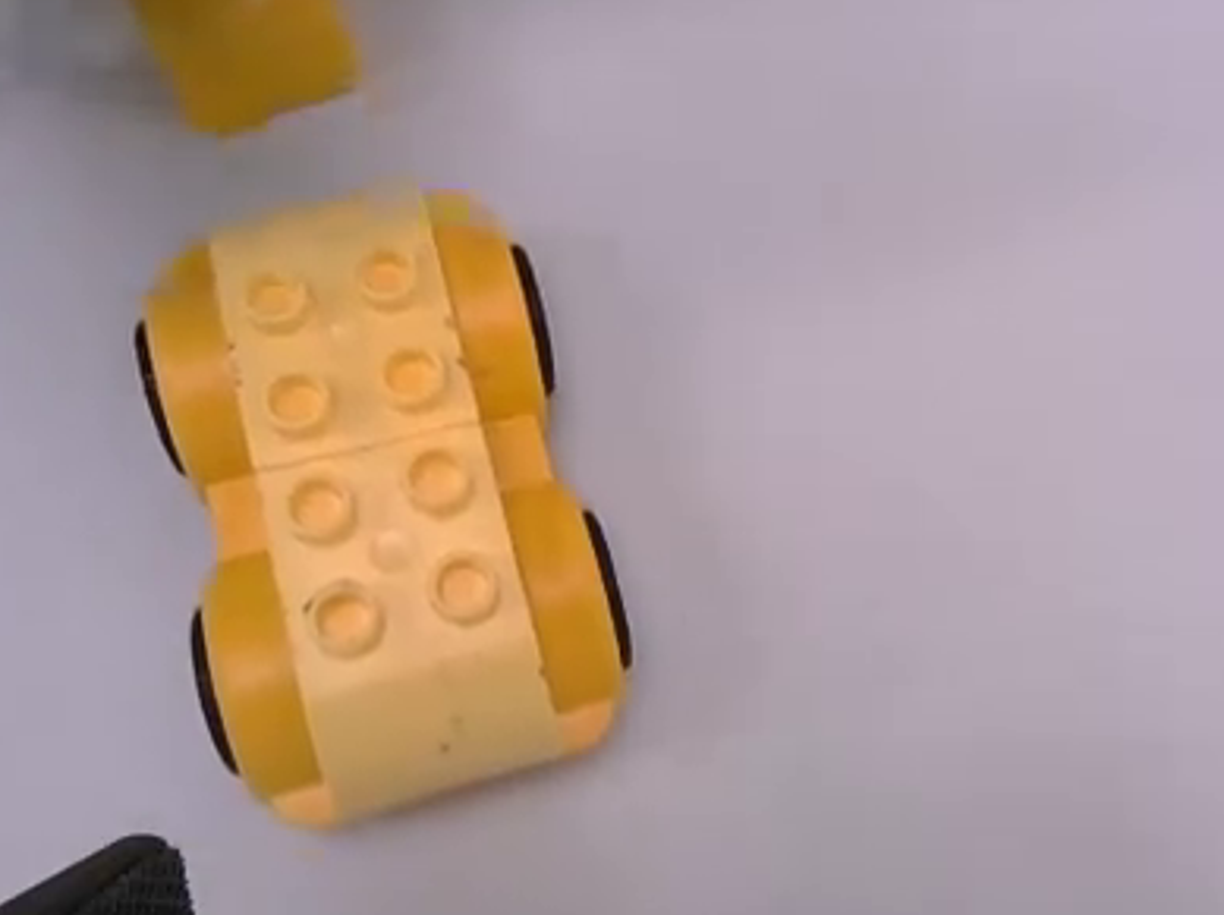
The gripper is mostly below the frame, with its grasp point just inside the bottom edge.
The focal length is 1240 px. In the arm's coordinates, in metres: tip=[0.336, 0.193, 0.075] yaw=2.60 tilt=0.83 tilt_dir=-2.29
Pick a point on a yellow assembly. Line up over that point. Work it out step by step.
Yellow assembly: pixel (410, 636)
Spot straight below the gripper: (651, 907)
Gap right in the image ≈ -0.037 m
Gap up in the image ≈ 0.035 m
Image right, in the arm's axes = (cos(yaw), sin(yaw)) = (cos(2.60), sin(2.60)) = (-0.857, 0.516)
Image up, in the arm's axes = (-sin(yaw), cos(yaw)) = (-0.516, -0.857)
Move = gap right · image right + gap up · image up = -0.037 · (-0.857, 0.516) + 0.035 · (-0.516, -0.857) = (0.014, -0.049) m
New position = tip + move = (0.336, 0.193) + (0.014, -0.049) = (0.350, 0.144) m
Length of the move = √(0.014² + (-0.049)²) = 0.051 m
Lined up to begin with (within 0.02 m)? 0.051 ≥ 0.02, so no
